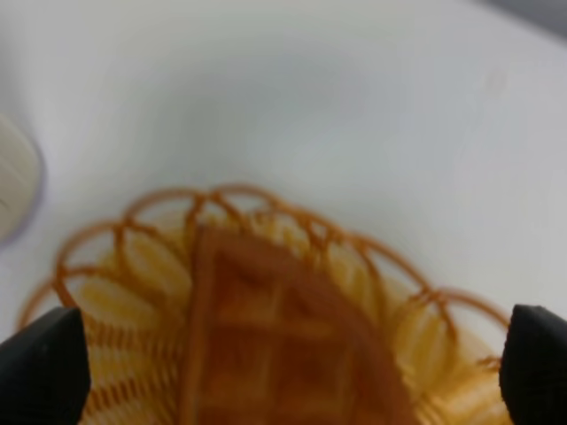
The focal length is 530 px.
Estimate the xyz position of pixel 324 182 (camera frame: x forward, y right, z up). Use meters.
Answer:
(0.247, 0.020, 0.015)

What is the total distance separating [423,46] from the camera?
0.266 m

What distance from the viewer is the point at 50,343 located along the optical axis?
0.099 metres

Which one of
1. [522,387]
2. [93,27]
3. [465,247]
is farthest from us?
[93,27]

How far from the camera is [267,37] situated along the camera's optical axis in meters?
0.274

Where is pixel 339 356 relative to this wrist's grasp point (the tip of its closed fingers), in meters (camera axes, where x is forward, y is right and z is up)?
(0.095, 0.019, -0.026)

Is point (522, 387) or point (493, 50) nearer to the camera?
point (522, 387)

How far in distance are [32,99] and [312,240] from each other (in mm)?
158

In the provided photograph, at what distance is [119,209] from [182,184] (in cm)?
3.1

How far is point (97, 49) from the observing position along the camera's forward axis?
0.280 meters

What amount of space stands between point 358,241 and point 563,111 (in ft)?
0.382

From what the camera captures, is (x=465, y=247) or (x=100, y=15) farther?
(x=100, y=15)

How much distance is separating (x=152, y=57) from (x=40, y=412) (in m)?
0.218

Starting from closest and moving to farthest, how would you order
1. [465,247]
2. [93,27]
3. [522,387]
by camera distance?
[522,387] → [465,247] → [93,27]

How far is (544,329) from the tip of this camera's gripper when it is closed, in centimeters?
5.0

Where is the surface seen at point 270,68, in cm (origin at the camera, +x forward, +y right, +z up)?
(26.8, -0.5, 7.4)

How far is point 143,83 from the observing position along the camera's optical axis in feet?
0.895

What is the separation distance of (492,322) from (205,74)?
178 mm

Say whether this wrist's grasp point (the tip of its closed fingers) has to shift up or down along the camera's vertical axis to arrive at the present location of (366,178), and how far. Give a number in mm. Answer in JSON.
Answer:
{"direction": "up", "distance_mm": 48}

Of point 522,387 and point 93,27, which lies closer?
point 522,387

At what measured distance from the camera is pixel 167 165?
257mm

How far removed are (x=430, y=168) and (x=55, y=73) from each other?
0.631 ft

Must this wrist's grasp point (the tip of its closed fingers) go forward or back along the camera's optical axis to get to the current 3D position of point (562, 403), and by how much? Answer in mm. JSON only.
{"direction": "back", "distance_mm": 23}

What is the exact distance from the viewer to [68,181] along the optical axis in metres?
0.254

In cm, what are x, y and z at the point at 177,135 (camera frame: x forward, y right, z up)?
(26.2, -5.1, 3.9)

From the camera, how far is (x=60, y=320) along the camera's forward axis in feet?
0.355

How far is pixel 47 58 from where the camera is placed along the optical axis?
27.8 cm
